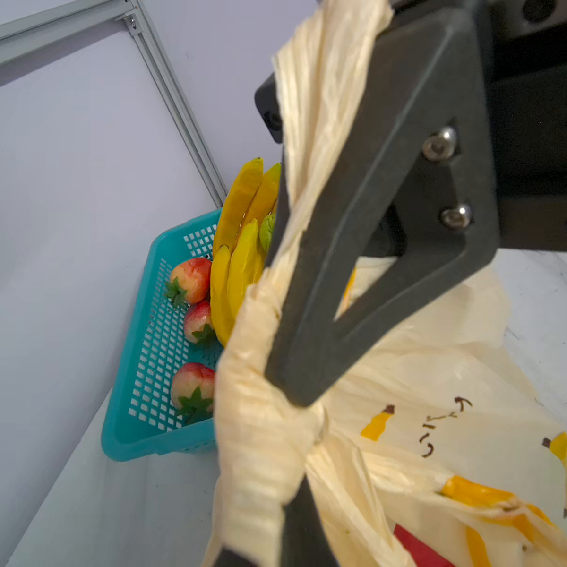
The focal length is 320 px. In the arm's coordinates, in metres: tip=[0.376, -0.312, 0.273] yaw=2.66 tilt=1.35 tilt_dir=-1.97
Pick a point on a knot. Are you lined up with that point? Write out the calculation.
Knot: pixel (264, 431)
Where the gripper would land if lowered vertically: (275, 463)
Offset right in the image: about 0.008 m (measured in the arm's xy plane; from this camera angle, the point appears left of the landing spot)
Offset up in the image: about -0.006 m (measured in the arm's xy plane; from this camera angle, the point appears above the landing spot)
Image right, in the arm's axes = (cos(yaw), sin(yaw)) = (cos(2.66), sin(2.66)) = (-0.886, 0.463)
Image up, in the arm's axes = (-sin(yaw), cos(yaw)) = (-0.463, -0.886)
Move = offset right * image right + offset up * image up = 0.008 * (-0.886, 0.463) + (-0.006) * (-0.463, -0.886) = (-0.004, 0.009) m
Target = tip + move = (0.376, -0.312) + (-0.004, 0.009) = (0.372, -0.303) m
Length of the move = sqrt((-0.004)^2 + 0.009^2) = 0.010 m
Lined up (within 0.02 m)? 0.010 < 0.02, so yes
